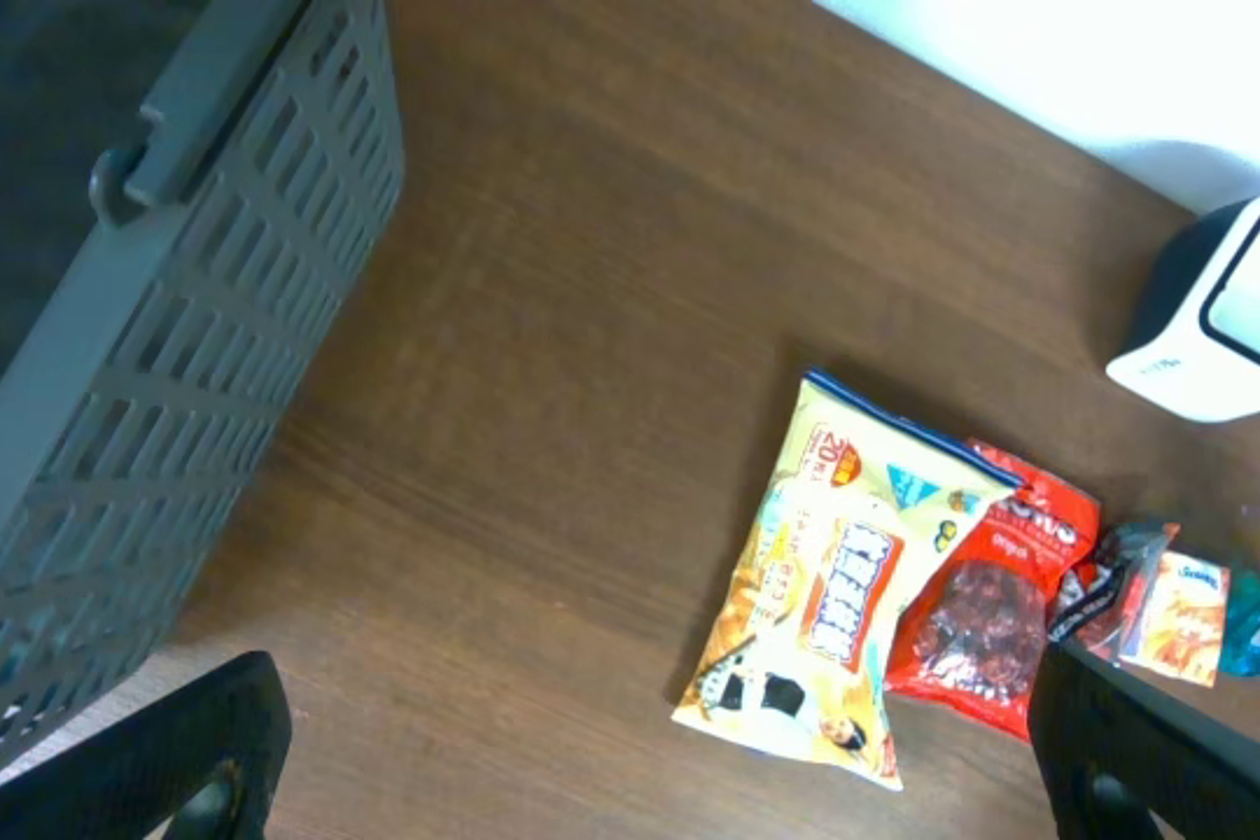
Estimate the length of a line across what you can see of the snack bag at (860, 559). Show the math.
Physical size ~ 20.2 cm
Edges: (785, 753), (913, 425)
Apparent size = sqrt((913 - 785)**2 + (753 - 425)**2) = 352 px
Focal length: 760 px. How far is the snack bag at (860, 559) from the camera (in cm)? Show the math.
Distance = focal length * physical size / apparent size = 760 * 20.2 / 352 = 43.6 cm
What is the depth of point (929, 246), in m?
0.50
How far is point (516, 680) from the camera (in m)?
0.44
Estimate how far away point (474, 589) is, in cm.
44.4
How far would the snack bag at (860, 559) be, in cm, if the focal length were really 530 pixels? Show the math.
Distance = focal length * physical size / apparent size = 530 * 20.2 / 352 = 30.4 cm
